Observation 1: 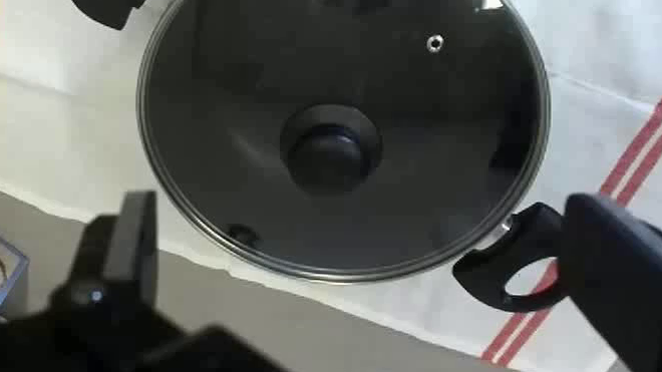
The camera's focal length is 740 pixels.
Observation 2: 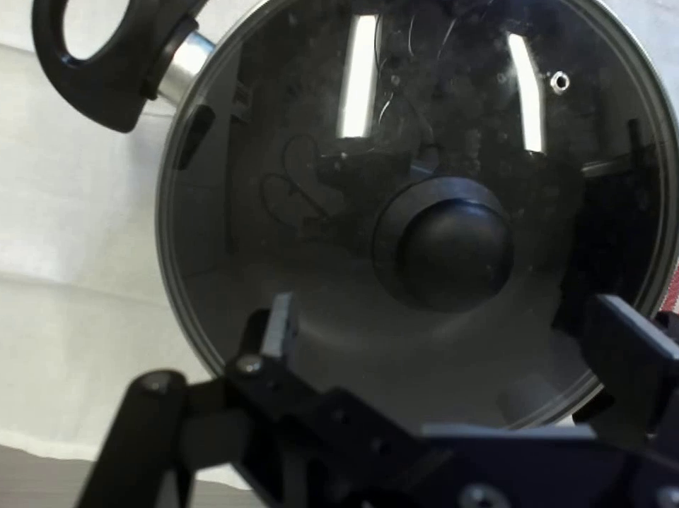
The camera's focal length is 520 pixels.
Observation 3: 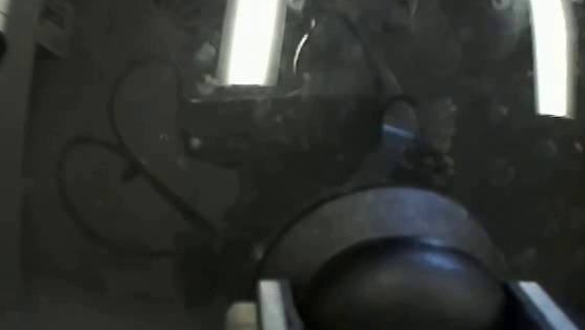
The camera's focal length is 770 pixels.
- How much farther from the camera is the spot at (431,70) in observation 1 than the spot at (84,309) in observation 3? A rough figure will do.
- 233 millimeters
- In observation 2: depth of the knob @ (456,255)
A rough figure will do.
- 197 millimeters
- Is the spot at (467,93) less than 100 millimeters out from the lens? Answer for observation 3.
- nope
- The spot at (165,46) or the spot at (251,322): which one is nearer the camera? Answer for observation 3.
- the spot at (251,322)
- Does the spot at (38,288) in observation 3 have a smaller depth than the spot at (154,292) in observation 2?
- yep
